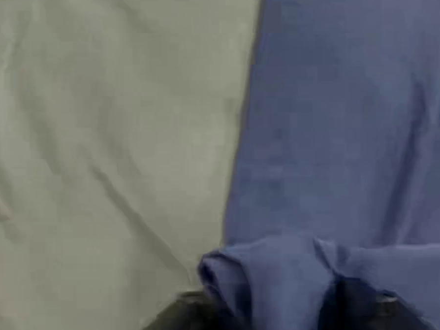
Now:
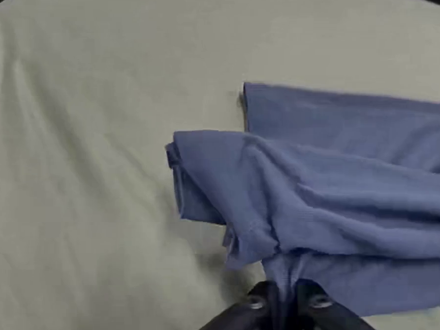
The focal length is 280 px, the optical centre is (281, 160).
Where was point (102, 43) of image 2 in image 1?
out of view
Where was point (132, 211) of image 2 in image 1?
[170, 27]
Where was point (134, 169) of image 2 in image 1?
[172, 3]
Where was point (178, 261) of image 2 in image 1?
[211, 51]
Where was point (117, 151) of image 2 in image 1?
out of view
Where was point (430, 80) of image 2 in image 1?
out of view
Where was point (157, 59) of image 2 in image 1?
out of view
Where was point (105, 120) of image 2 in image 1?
out of view
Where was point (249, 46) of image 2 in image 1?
out of view
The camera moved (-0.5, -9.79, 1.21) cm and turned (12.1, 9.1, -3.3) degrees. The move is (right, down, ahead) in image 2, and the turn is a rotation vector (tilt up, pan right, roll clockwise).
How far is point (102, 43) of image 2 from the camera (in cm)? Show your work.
Match in image 1: out of view, so can't triangulate
Depth ≈ 29.1 cm
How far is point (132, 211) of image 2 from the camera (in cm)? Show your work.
Match in image 1: (170, 27)
Lens distortion: too large to triangulate
Depth ≈ 17.0 cm
